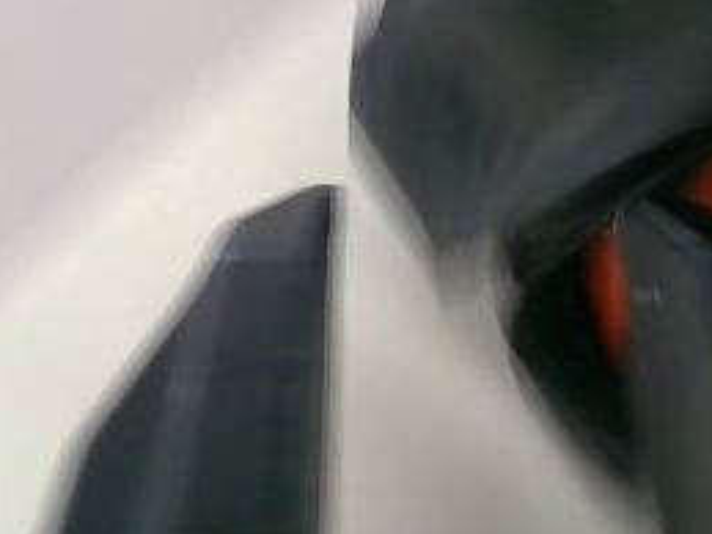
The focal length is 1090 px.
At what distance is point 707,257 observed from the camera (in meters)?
0.091

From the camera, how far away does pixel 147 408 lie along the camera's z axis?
72 mm

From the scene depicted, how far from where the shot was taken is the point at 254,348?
7.4cm

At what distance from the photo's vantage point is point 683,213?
103 millimetres

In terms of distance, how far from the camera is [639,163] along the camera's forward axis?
11.2 cm

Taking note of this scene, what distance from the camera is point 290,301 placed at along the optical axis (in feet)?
0.264
